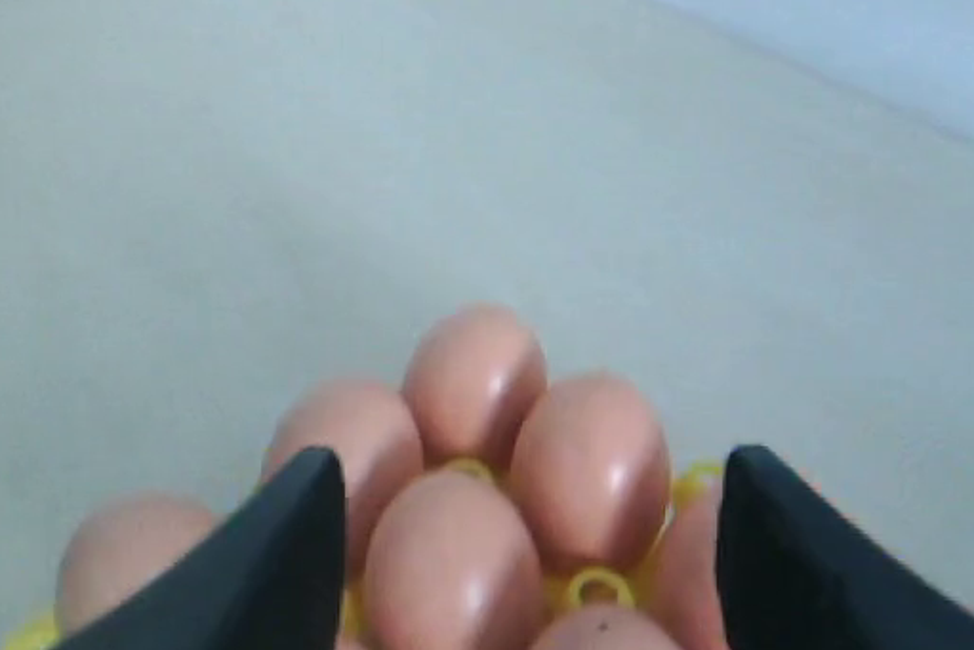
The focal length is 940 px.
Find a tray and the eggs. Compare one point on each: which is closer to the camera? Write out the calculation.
Tray: at (601, 588), depth ≈ 22.6 cm
Eggs: at (454, 574), depth ≈ 20.5 cm
Compare the depths: 20.5 < 22.6
Closer: eggs
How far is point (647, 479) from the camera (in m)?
0.23
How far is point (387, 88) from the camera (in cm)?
52.3
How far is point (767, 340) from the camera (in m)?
0.36
